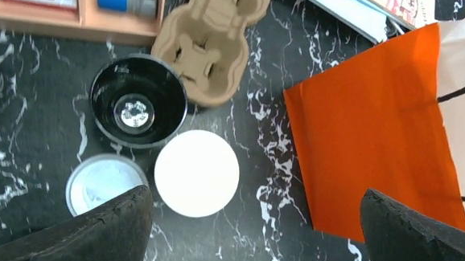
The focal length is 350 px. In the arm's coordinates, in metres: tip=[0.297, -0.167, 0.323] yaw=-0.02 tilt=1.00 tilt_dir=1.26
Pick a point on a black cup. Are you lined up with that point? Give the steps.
Black cup: at (137, 95)
Spot straight below the gripper: (169, 184)
Gap right in the image ≈ -0.026 m
Gap up in the image ≈ 0.103 m
Image right, in the arm's axes = (cos(yaw), sin(yaw)) = (cos(-0.02), sin(-0.02)) = (1.000, -0.020)
Image up, in the arm's axes = (-sin(yaw), cos(yaw)) = (0.020, 1.000)
Move = gap right × image right + gap up × image up = -0.026 × (1.000, -0.020) + 0.103 × (0.020, 1.000) = (-0.024, 0.104) m
Target = tip + move = (0.297, -0.167) + (-0.024, 0.104) = (0.273, -0.063) m
Length of the move = √((-0.024)² + 0.104²) = 0.107 m
Lined up (within 0.02 m)? 0.107 ≥ 0.02, so no
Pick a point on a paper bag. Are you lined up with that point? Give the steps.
Paper bag: at (421, 122)
Spot straight below the gripper: (169, 184)
Gap right in the image ≈ 0.174 m
Gap up in the image ≈ 0.051 m
Image right, in the arm's axes = (cos(yaw), sin(yaw)) = (cos(-0.02), sin(-0.02)) = (1.000, -0.020)
Image up, in the arm's axes = (-sin(yaw), cos(yaw)) = (0.020, 1.000)
Move = gap right × image right + gap up × image up = 0.174 × (1.000, -0.020) + 0.051 × (0.020, 1.000) = (0.175, 0.048) m
Target = tip + move = (0.297, -0.167) + (0.175, 0.048) = (0.472, -0.119) m
Length of the move = √(0.175² + 0.048²) = 0.181 m
Lined up (within 0.02 m)? 0.181 ≥ 0.02, so no
